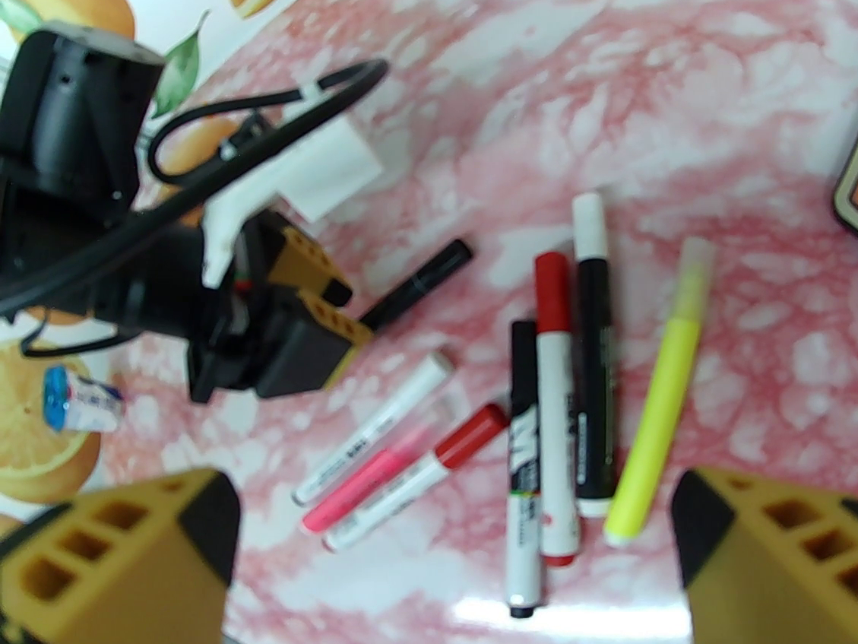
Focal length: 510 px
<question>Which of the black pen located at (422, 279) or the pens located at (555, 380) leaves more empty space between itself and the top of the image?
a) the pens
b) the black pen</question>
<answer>a) the pens</answer>
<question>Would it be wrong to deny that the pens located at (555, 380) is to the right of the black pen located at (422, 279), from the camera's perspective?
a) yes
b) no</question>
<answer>a) yes</answer>
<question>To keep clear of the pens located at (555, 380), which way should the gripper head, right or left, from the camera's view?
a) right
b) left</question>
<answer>b) left</answer>
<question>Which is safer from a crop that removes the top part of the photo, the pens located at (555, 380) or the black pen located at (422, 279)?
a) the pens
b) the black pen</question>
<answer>a) the pens</answer>
